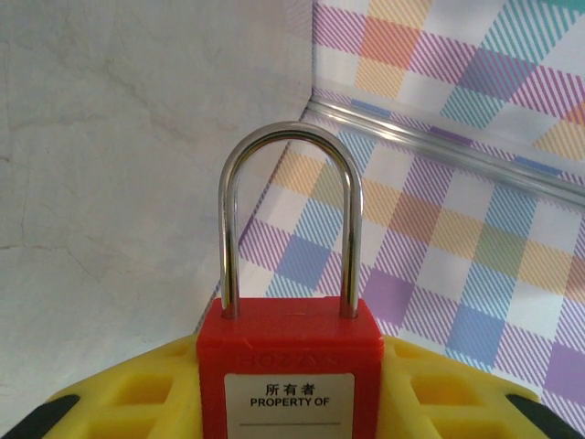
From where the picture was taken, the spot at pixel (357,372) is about 75mm away.
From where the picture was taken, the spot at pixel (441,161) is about 772mm away.
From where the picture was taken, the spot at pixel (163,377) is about 71mm away.
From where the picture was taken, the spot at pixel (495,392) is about 63mm away.
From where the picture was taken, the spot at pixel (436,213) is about 741mm away.
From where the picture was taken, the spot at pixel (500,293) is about 687mm away.
